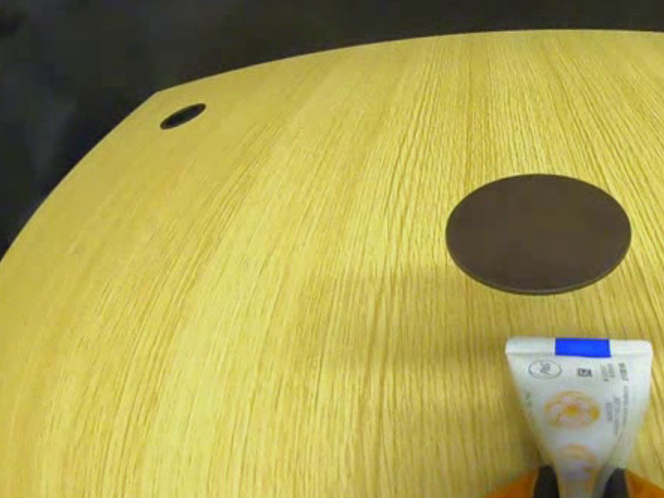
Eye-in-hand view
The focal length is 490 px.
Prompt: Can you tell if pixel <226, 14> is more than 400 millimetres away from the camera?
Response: yes

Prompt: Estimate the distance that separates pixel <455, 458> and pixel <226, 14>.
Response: roughly 604 millimetres

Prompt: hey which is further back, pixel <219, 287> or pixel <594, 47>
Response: pixel <594, 47>

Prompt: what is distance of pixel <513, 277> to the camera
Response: roughly 204 millimetres

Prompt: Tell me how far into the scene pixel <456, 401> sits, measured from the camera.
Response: roughly 173 millimetres

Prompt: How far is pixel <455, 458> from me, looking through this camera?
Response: roughly 155 millimetres

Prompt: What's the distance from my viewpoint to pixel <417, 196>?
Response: roughly 277 millimetres

